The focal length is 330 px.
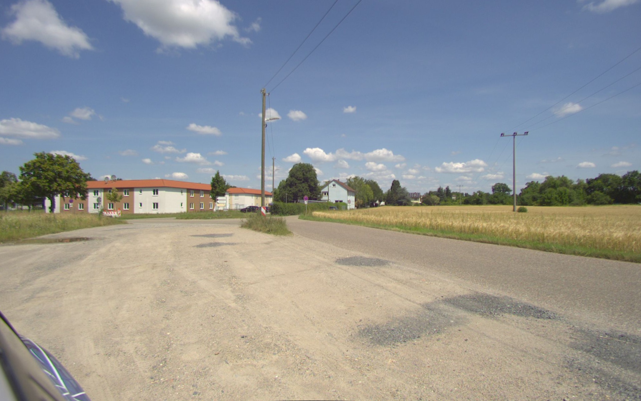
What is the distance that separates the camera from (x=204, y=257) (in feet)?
32.0

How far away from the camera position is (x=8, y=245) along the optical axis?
48.4 ft

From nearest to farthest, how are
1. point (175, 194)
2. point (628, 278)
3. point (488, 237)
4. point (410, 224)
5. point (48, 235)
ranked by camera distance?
point (628, 278) < point (488, 237) < point (410, 224) < point (48, 235) < point (175, 194)

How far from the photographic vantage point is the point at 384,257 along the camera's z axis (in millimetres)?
9070

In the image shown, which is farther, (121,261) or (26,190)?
(26,190)

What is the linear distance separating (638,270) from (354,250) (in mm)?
6450

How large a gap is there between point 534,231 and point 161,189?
69.2 m

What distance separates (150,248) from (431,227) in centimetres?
1246

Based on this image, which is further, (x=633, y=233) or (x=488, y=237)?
(x=488, y=237)

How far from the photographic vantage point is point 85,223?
28.8m

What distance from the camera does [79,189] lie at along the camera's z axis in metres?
53.0

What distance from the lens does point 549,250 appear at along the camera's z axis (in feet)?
30.6

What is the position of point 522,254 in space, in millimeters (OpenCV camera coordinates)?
(5432, 1394, 8740)

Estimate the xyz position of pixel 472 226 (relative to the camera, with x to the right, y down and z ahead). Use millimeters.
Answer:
(6592, 1084, 14003)

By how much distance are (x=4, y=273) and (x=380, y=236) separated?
1197 centimetres

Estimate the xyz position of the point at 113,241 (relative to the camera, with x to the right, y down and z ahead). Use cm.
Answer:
(-939, 189, 1546)

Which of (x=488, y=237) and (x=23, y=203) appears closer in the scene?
(x=488, y=237)

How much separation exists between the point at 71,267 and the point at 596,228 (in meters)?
15.3

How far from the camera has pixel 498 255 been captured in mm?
8635

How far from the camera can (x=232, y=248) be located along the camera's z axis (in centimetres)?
1170

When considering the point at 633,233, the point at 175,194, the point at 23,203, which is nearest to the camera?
the point at 633,233

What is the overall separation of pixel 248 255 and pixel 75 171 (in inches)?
2084

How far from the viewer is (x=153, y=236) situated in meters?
17.8
